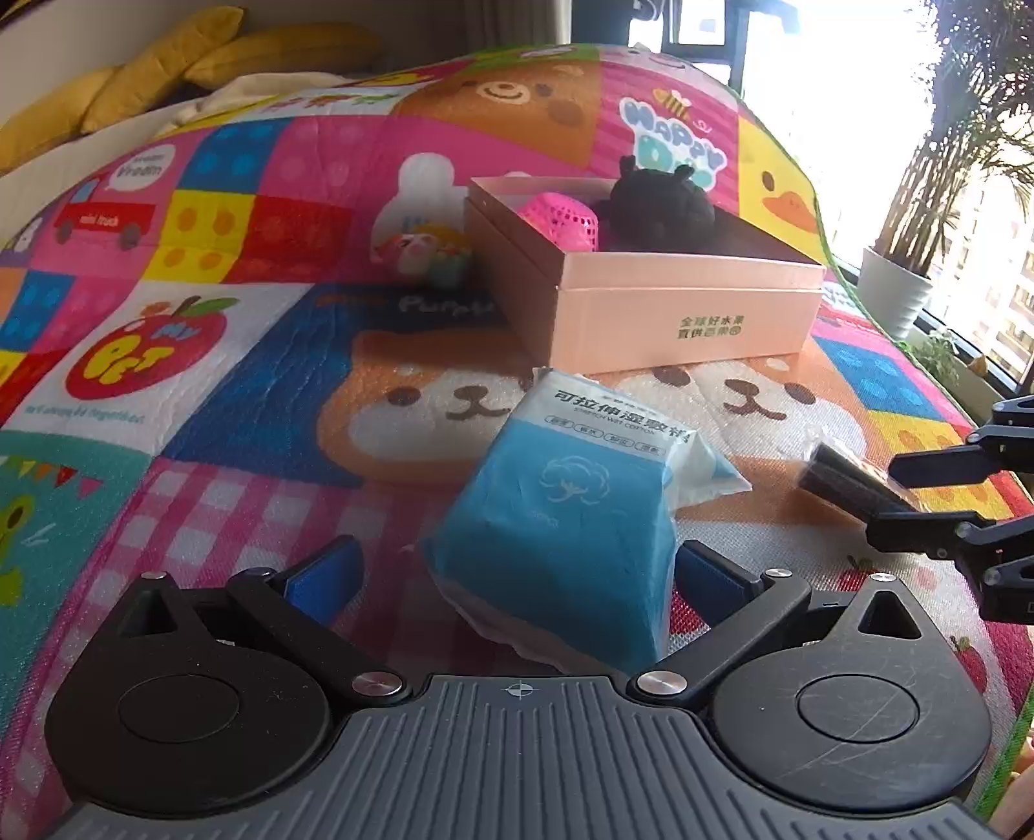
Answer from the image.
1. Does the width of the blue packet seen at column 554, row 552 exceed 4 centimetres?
yes
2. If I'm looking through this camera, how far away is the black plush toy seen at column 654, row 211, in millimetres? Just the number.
324
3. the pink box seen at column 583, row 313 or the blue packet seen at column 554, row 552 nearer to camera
blue packet
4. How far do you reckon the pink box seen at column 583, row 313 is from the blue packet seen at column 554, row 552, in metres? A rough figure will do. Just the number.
0.15
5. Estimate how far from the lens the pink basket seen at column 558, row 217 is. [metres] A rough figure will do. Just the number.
0.31
